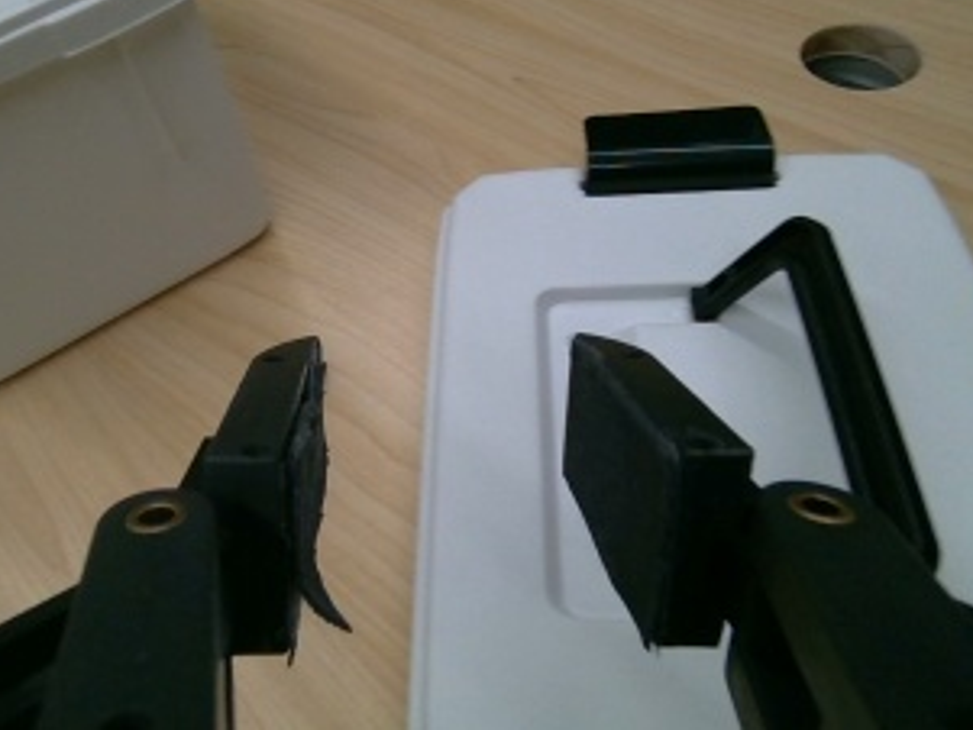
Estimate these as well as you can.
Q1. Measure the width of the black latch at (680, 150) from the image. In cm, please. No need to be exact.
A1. The black latch at (680, 150): about 3 centimeters.

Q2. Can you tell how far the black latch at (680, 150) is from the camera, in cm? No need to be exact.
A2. It's roughly 26 centimeters from the lens.

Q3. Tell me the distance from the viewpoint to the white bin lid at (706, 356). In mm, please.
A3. The white bin lid at (706, 356) sits about 226 millimeters away.

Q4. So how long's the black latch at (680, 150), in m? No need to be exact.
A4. My estimate is 0.07 meters.

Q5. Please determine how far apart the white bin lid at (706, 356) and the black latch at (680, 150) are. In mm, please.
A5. Best guess: 81 millimeters.

